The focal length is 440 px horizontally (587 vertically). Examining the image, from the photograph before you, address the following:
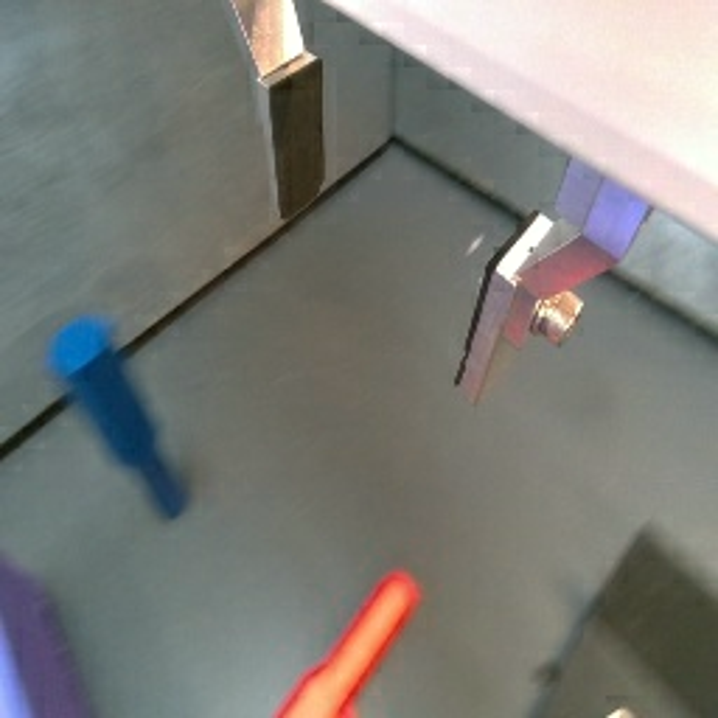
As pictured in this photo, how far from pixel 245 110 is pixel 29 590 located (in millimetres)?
266

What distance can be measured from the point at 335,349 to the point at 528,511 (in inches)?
5.36

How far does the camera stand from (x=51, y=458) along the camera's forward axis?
25.7 centimetres

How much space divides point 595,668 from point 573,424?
10.0 cm

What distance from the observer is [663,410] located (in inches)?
10.04

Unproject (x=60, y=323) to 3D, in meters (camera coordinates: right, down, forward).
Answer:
(-0.179, -0.018, 0.269)

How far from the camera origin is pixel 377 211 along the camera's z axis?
0.36 metres

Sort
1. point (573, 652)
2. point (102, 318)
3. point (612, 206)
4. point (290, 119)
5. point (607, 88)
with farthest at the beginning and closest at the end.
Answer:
point (102, 318)
point (573, 652)
point (290, 119)
point (612, 206)
point (607, 88)

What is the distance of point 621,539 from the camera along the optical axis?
0.718 feet

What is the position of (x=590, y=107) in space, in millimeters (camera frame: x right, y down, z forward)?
(35, -28, 64)

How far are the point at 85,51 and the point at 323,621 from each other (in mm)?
295

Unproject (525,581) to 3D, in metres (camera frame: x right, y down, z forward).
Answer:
(0.085, 0.080, 0.211)

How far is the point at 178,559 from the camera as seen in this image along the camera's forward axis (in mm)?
224

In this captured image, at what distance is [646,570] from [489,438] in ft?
0.29

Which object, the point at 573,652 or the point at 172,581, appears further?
the point at 172,581

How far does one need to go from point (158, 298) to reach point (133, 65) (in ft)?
0.39

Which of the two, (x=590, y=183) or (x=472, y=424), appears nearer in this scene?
(x=590, y=183)

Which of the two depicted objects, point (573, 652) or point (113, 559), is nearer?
point (573, 652)

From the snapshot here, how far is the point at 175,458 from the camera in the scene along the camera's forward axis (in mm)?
254

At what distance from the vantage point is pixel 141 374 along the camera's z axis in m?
0.29

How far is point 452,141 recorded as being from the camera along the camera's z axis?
37.2 cm

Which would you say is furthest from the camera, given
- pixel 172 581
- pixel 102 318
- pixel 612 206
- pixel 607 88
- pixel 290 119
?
pixel 102 318

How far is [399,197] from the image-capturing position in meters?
0.37
